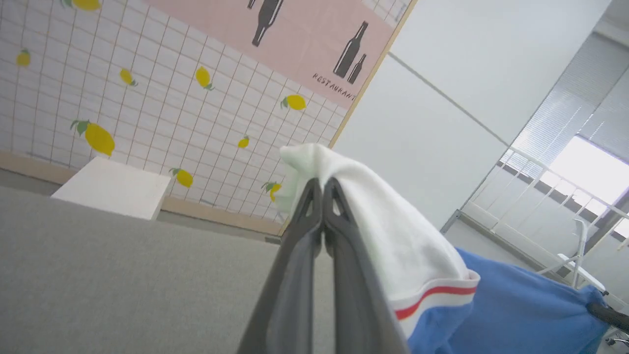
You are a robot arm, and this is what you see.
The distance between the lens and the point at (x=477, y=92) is 125 cm.
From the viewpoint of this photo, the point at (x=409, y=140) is 124 cm away.
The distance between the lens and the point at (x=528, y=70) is 115 cm.
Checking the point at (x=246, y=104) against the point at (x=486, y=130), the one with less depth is the point at (x=246, y=104).
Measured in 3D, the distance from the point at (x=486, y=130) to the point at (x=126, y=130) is 165 cm.
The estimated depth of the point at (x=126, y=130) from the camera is 71 cm.
